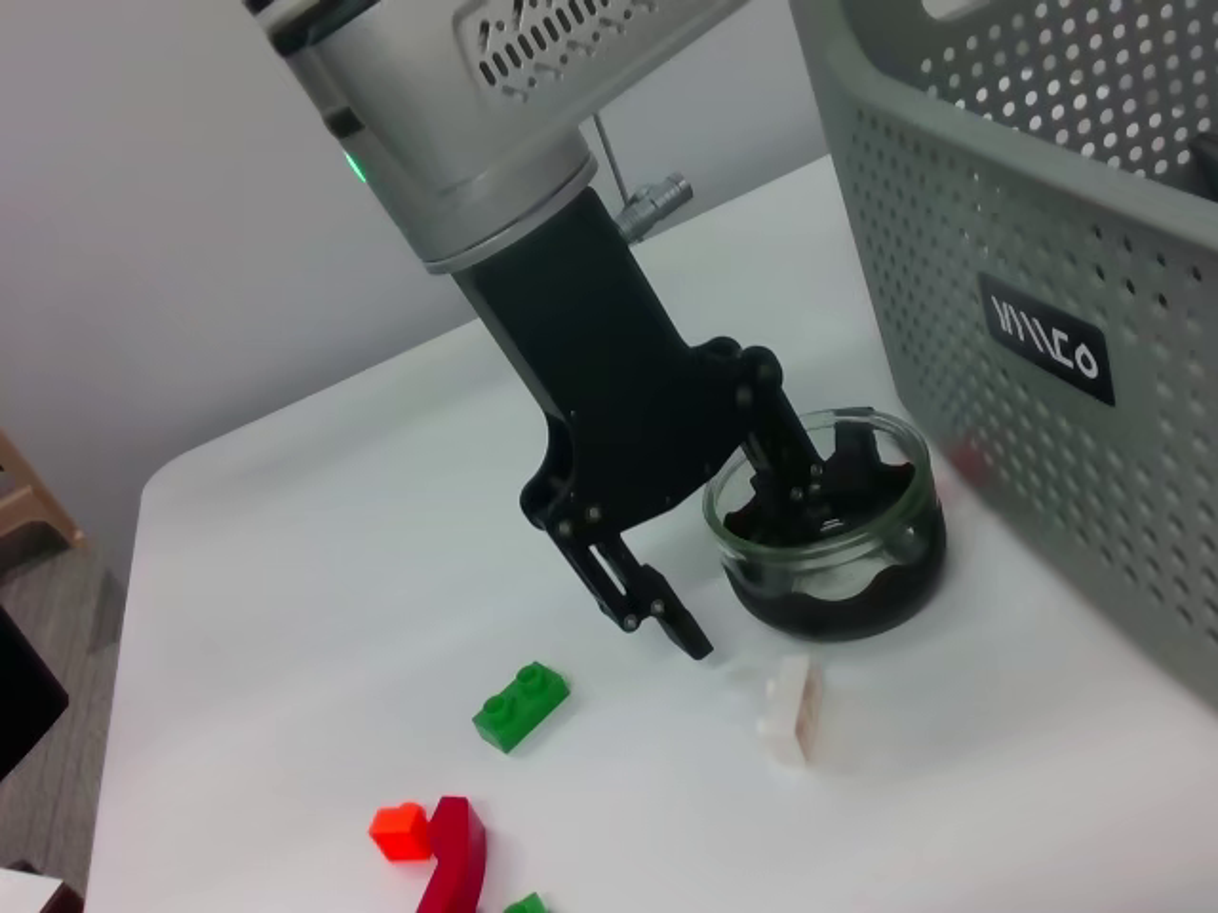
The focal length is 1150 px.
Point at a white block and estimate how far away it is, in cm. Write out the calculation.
Pixel: (785, 710)
Edge pixels: (780, 763), (801, 651)
Apparent size = √((801 - 780)² + (763 - 651)²) = 114 px
Real size ≈ 3.5 cm
Distance = focal length × real size / apparent size = 1150 × 3.5 / 114 = 35.3 cm
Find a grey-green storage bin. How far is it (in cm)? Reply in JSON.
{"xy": [1066, 172], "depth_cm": 24.4}
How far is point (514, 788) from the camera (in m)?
0.376
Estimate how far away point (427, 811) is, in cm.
38.2
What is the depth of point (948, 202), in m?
0.311
